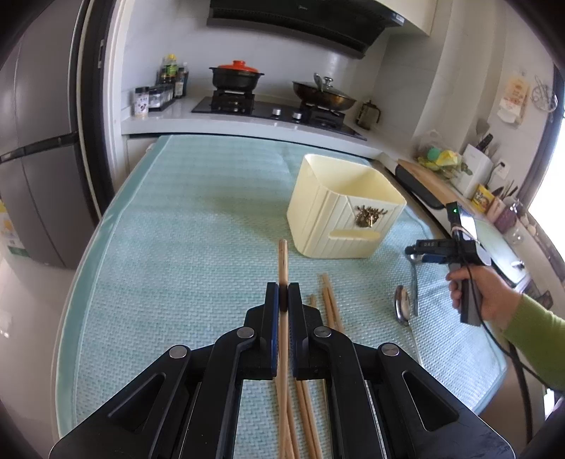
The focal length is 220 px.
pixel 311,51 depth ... 35.9 in
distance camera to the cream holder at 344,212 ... 11.3 in
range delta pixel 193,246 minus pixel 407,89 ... -20.5 in
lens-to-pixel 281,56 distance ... 36.1 in
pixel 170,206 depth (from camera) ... 14.4 in
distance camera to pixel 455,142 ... 30.0 in
